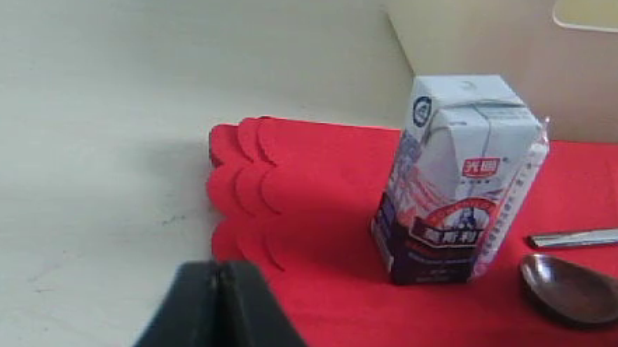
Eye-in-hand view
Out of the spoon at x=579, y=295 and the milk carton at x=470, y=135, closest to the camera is the milk carton.
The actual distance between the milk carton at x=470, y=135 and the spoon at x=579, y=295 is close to 125 mm.
